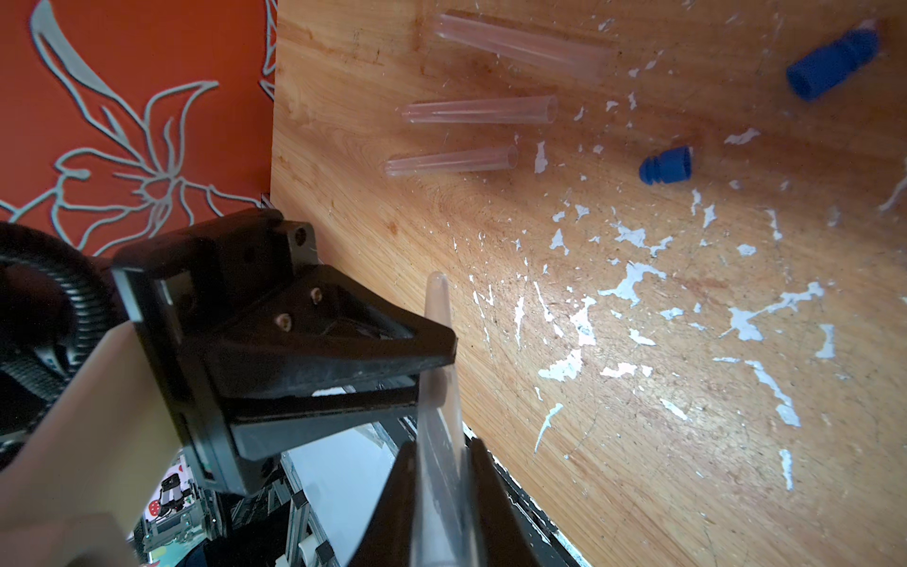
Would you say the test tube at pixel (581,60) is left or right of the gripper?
Right, that's it.
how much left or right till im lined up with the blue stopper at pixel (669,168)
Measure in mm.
113 mm to the right, approximately.
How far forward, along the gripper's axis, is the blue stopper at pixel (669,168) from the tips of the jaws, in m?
The blue stopper at pixel (669,168) is 0.105 m ahead.
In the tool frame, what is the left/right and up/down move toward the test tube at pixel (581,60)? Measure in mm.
To center the test tube at pixel (581,60) on the tool axis, the gripper moves 82 mm to the right and 112 mm up.
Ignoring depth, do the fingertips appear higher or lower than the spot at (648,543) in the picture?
In the picture, the fingertips appear higher than the spot at (648,543).
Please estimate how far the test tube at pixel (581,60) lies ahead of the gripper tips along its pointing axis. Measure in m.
The test tube at pixel (581,60): 0.167 m.
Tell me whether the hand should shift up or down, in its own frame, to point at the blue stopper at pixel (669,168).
For pointing at the blue stopper at pixel (669,168), the required vertical shift in the tool frame is up.
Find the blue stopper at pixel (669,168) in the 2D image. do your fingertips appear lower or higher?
The fingertips are lower in the 2D image.
